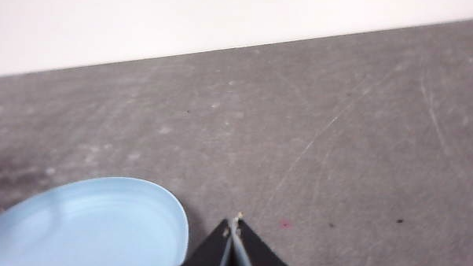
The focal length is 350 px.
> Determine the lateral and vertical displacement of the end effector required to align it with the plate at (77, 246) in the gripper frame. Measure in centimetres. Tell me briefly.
Jog 13.6 cm to the left and 11.2 cm down.
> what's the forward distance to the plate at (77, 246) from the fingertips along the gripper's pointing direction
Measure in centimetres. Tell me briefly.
14.9 cm in the pointing direction.
